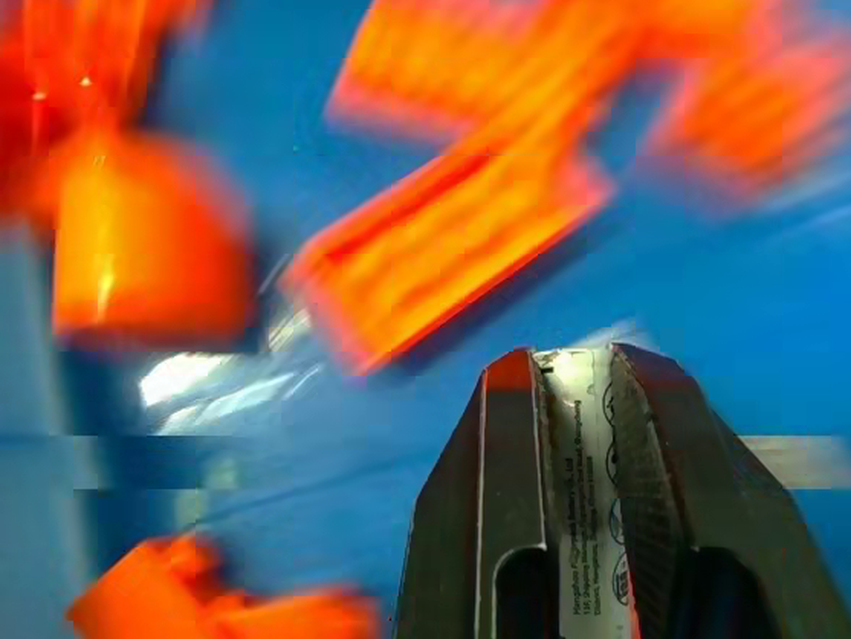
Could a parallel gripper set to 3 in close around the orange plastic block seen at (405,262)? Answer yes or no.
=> yes
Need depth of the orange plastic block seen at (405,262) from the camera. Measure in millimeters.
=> Measured from the camera, the orange plastic block seen at (405,262) is 129 mm away.
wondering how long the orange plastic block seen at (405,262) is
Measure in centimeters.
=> From one end to the other, the orange plastic block seen at (405,262) is roughly 6.4 cm.
